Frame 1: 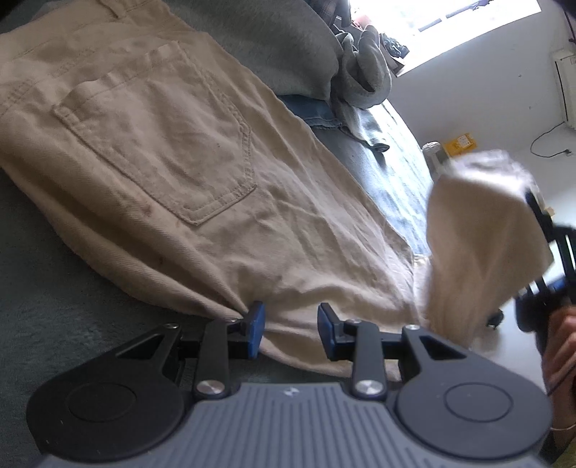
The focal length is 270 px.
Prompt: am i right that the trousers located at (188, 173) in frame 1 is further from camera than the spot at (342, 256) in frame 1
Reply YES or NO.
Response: NO

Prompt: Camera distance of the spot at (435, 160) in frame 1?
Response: The distance from the camera to the spot at (435, 160) in frame 1 is 196.0 centimeters.

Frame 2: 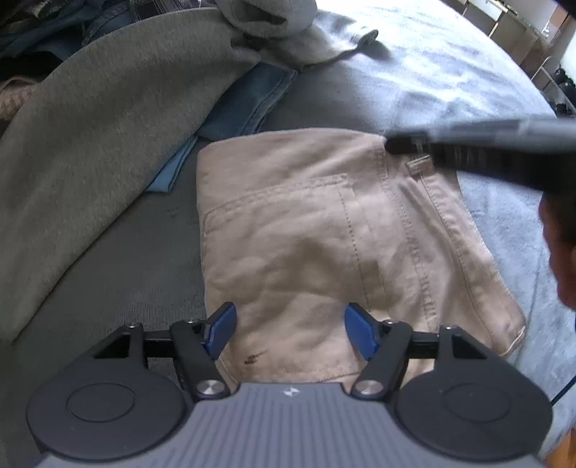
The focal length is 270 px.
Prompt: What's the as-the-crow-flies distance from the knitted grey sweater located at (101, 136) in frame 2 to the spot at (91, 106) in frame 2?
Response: The direct distance between the knitted grey sweater located at (101, 136) in frame 2 and the spot at (91, 106) in frame 2 works out to 3.7 centimeters.

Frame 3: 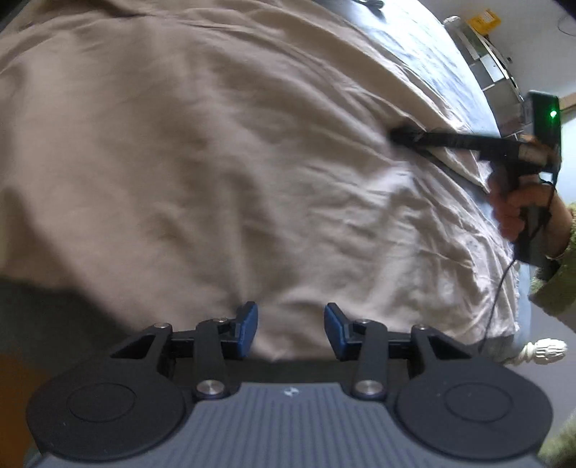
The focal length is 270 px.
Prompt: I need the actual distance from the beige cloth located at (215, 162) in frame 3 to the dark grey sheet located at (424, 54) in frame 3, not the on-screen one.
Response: Taking depth into account, the beige cloth located at (215, 162) in frame 3 and the dark grey sheet located at (424, 54) in frame 3 are 57.8 centimeters apart.

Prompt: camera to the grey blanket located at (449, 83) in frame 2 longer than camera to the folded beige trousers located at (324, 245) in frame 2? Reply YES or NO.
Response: YES

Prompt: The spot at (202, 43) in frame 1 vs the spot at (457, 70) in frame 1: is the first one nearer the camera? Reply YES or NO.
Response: YES

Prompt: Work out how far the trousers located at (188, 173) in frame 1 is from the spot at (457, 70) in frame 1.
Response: distance from the trousers located at (188, 173) in frame 1 to the spot at (457, 70) in frame 1 is roughly 256.7 centimeters

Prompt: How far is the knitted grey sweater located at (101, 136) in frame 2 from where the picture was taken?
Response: Seen from the camera, the knitted grey sweater located at (101, 136) in frame 2 lies at a depth of 21.1 centimeters.

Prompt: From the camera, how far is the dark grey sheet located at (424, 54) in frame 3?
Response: The photo places the dark grey sheet located at (424, 54) in frame 3 at a depth of 42.0 centimeters.

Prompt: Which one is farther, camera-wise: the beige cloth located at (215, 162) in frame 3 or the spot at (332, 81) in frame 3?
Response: Of the beige cloth located at (215, 162) in frame 3 and the spot at (332, 81) in frame 3, the more remote from the camera is the spot at (332, 81) in frame 3.

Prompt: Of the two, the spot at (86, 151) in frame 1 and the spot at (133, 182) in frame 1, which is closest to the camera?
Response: Between the spot at (86, 151) in frame 1 and the spot at (133, 182) in frame 1, the one that comes first in depth is the spot at (86, 151) in frame 1.

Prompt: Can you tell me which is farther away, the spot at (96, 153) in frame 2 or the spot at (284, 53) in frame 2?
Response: Comparing the spot at (96, 153) in frame 2 with the spot at (284, 53) in frame 2, the object at greater depth is the spot at (284, 53) in frame 2.

